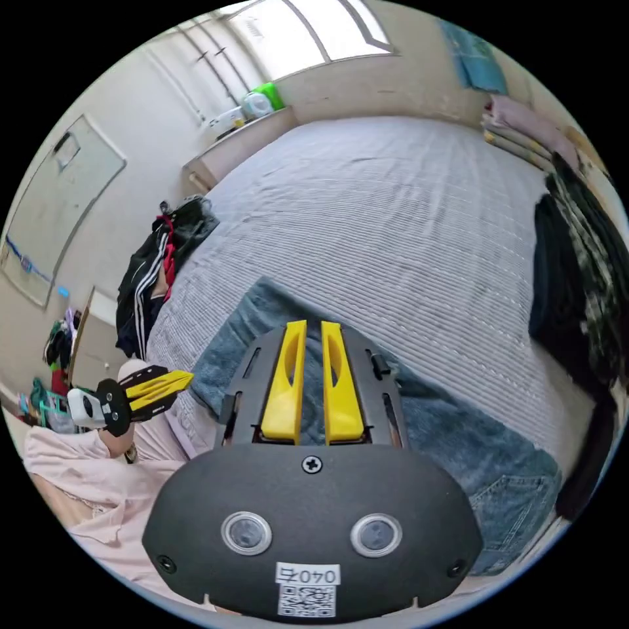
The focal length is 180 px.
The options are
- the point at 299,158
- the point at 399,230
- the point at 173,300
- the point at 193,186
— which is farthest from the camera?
the point at 193,186

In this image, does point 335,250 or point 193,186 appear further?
point 193,186

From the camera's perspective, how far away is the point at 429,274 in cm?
28.4

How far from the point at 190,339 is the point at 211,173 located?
5.063ft

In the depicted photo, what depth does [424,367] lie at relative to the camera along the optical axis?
0.233 meters

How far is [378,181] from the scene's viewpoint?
1.412 feet

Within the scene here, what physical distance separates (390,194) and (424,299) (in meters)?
0.324

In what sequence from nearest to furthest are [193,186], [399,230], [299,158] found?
[399,230] → [299,158] → [193,186]

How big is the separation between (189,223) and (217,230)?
6.37 inches

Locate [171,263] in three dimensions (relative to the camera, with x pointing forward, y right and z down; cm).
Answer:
(54.4, -54.5, -22.1)

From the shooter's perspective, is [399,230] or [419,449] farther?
[399,230]

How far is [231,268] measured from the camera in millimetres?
456

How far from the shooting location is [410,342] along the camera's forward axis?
0.255m

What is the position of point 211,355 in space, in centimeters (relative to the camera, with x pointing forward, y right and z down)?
(30.7, -19.4, 6.2)

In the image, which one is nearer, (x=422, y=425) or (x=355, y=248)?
(x=422, y=425)

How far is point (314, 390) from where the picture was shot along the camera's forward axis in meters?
0.231

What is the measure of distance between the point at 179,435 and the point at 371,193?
775mm

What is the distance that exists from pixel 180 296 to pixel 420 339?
0.658m

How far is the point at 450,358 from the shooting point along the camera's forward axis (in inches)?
8.86

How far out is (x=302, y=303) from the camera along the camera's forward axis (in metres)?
0.334

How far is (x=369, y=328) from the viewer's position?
0.925 ft

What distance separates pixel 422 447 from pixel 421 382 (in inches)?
3.63

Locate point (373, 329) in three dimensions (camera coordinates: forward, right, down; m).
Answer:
(0.279, 0.091, 0.011)
